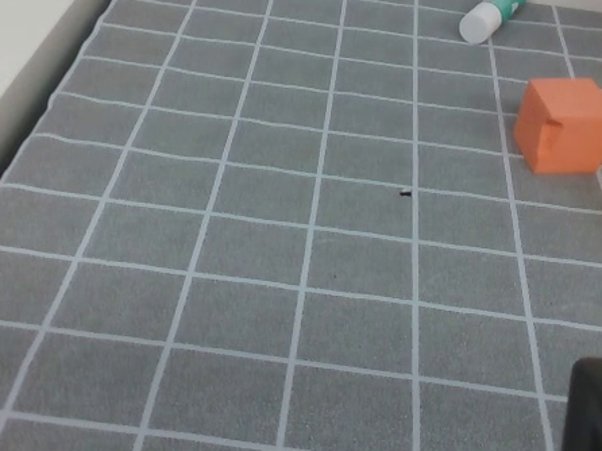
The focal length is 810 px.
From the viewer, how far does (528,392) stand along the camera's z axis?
31.6 cm

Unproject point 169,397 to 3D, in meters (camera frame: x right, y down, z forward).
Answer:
(-0.048, 0.063, 0.301)

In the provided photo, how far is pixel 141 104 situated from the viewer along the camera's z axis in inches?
17.31

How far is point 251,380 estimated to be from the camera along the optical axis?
12.20 inches

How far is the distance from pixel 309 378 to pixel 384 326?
0.042 metres

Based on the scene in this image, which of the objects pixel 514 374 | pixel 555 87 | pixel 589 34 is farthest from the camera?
pixel 589 34

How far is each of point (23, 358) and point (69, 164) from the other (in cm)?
11.9

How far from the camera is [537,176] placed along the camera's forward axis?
421 millimetres

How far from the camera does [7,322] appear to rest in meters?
0.322

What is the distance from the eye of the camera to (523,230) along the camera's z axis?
38.8 cm

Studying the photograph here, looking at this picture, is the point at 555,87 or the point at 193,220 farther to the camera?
the point at 555,87

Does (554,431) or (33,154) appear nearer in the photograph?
(554,431)

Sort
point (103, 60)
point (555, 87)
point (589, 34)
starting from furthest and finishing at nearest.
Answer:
1. point (589, 34)
2. point (103, 60)
3. point (555, 87)

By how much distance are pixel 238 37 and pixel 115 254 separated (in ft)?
0.659

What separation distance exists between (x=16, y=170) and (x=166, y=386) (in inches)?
5.82

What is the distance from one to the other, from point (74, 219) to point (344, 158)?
0.452 ft

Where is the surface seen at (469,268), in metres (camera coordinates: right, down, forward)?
(0.075, 0.019, 0.365)

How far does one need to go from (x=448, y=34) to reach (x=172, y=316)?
29.5 cm

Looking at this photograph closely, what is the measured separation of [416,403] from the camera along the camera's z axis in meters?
0.308

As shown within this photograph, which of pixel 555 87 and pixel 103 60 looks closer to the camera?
pixel 555 87

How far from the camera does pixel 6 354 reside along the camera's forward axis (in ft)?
1.017

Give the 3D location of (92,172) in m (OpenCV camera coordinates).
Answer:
(-0.100, -0.026, 0.395)

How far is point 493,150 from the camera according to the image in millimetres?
435
